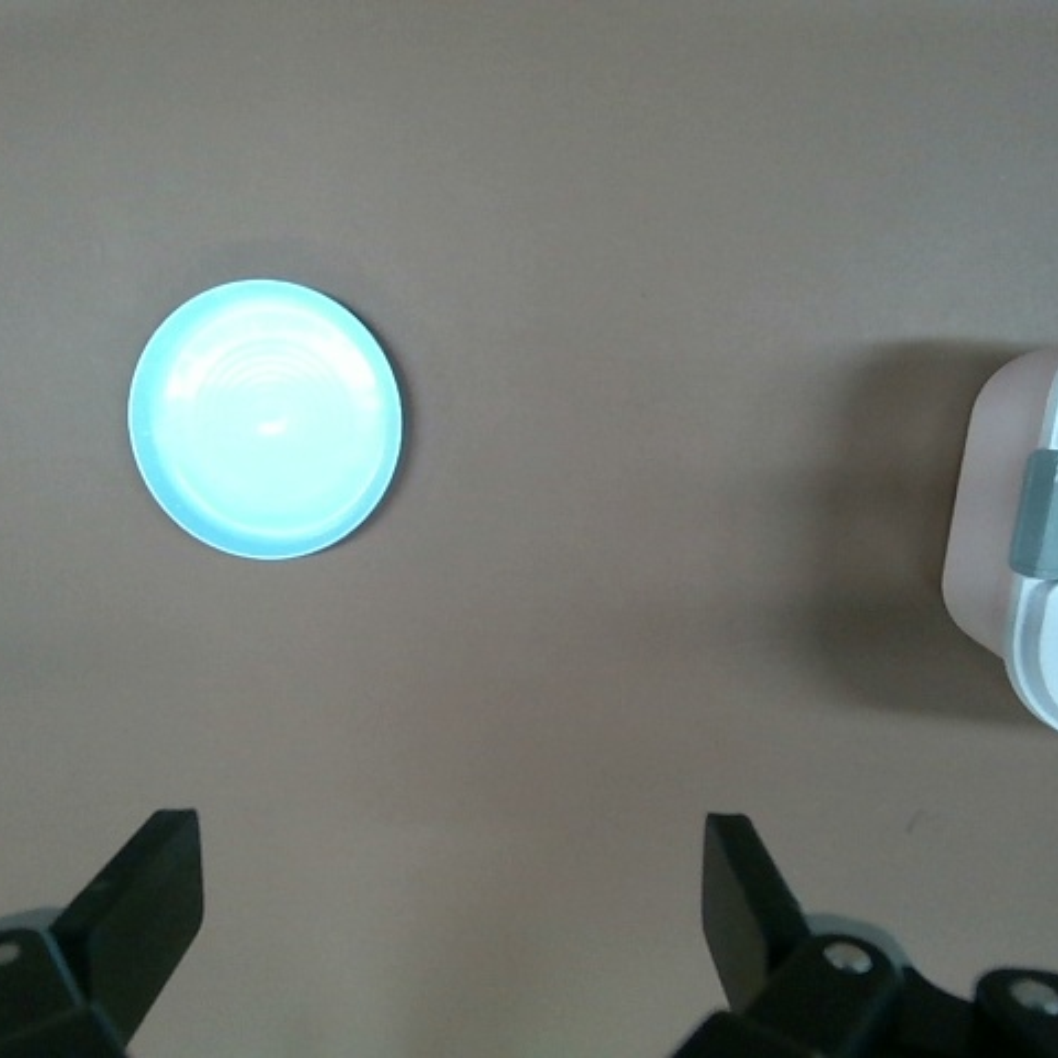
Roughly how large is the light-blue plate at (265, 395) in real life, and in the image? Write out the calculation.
True span ≈ 18.4 cm
Edges: (265, 281), (265, 558)
Apparent span = 558 - 281 = 277 px
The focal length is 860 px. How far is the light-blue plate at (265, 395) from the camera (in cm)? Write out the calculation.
Depth = focal length · true span / apparent span = 860 · 18.4 / 277 = 57.1 cm
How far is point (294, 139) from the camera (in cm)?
55.5
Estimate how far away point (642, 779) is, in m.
0.614
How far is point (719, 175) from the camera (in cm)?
54.9
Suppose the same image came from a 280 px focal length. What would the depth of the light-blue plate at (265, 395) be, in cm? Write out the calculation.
Depth = focal length · true span / apparent span = 280 · 18.4 / 277 = 18.6 cm
